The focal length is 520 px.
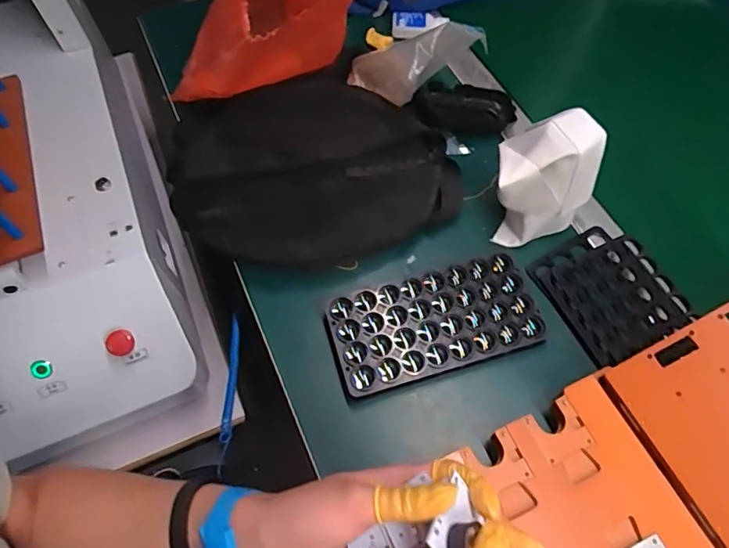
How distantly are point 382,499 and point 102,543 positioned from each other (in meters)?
0.22

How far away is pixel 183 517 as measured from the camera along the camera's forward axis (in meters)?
0.34

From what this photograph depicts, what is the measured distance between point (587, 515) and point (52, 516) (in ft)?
1.30

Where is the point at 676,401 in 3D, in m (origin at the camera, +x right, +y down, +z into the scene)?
(0.246, 0.101, 0.407)

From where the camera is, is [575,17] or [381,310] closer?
[381,310]

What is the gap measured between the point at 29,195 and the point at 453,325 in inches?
18.65

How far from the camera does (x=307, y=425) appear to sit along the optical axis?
47.3 cm

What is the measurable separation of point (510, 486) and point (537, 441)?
4.4cm

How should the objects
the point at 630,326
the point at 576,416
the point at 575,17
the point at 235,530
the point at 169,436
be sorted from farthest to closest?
the point at 575,17 > the point at 169,436 > the point at 630,326 > the point at 576,416 > the point at 235,530

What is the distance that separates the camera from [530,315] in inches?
19.26

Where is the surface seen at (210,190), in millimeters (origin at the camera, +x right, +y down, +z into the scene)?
(-166, -89, 553)

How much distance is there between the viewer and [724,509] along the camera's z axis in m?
0.38

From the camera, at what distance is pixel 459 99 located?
61.7cm

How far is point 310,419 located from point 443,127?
14.63 inches

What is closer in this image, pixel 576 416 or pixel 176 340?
pixel 576 416

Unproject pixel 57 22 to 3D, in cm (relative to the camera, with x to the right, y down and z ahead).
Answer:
(-41.2, -33.8, 69.2)

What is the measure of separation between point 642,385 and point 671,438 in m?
0.04

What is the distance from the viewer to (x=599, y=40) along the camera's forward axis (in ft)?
2.80

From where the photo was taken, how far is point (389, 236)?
537 millimetres

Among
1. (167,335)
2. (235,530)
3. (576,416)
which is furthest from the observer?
(167,335)

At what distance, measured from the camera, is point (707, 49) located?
0.80 meters

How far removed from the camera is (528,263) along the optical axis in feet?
1.76

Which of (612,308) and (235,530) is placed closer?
(235,530)
